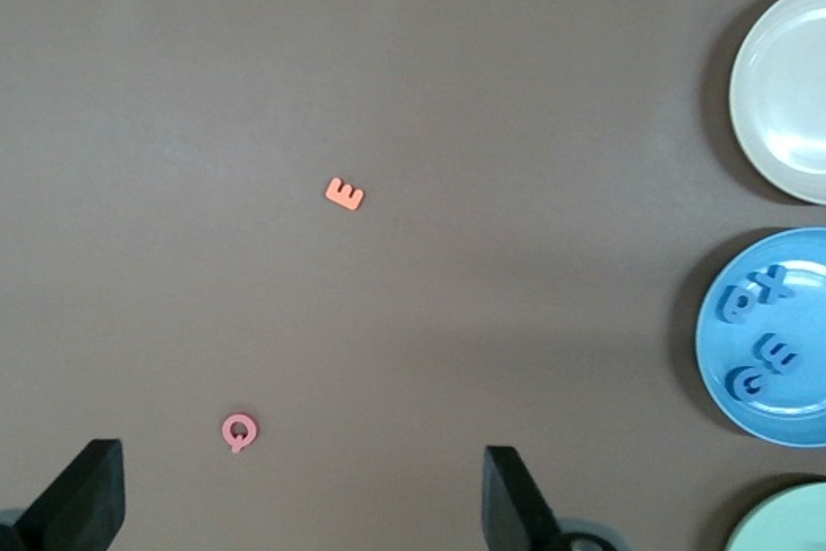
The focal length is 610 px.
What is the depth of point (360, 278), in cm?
58.1
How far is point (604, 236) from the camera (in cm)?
56.7
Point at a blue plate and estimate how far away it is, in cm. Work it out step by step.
Position in the image: (771, 314)
Edge pixels: (769, 237), (769, 441)
Apparent size = 441 - 237 = 204 px
Physical size ≈ 18.4 cm
Distance from the camera = focal length × physical size / apparent size = 610 × 18.4 / 204 = 55.0 cm
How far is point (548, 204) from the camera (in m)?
0.567
